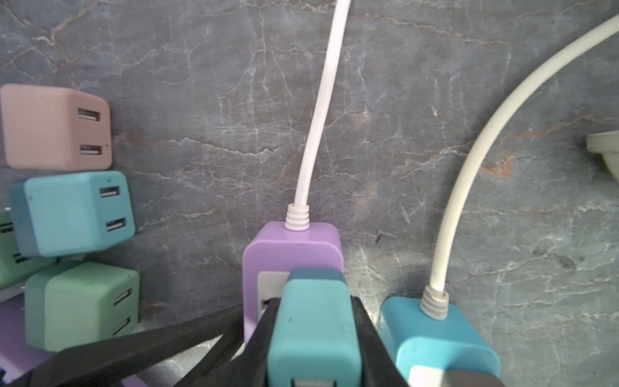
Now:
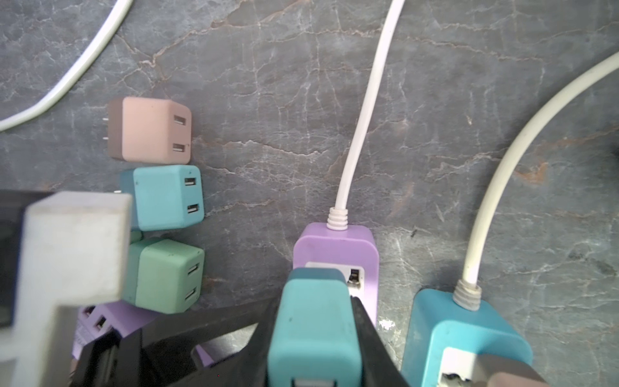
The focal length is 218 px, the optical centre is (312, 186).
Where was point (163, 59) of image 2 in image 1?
[65, 35]
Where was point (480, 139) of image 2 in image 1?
[446, 132]
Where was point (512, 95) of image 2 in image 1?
[478, 83]
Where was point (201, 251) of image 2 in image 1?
[134, 273]
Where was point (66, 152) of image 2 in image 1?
out of view
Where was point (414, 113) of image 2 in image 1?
[375, 104]
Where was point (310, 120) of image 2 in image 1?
[257, 113]
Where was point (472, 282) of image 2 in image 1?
[439, 290]
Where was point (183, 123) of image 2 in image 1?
[96, 118]
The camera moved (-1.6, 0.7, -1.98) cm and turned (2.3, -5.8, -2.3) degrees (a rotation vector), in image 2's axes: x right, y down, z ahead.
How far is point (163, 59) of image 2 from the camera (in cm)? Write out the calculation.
Same point in image 1: (65, 35)
Lens distortion: small, but non-square pixels can throw off triangulation
Estimated depth ≈ 16.8 cm
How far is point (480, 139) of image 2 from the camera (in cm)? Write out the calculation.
Same point in image 1: (446, 132)
Lens distortion: small
Without the rotation = (446, 132) rotated by (-2.3, 5.8, 2.3) degrees = (479, 144)
Disparity in y = 144 - 139 = 5 px, too small to triangulate
Estimated depth ≈ 13.5 cm
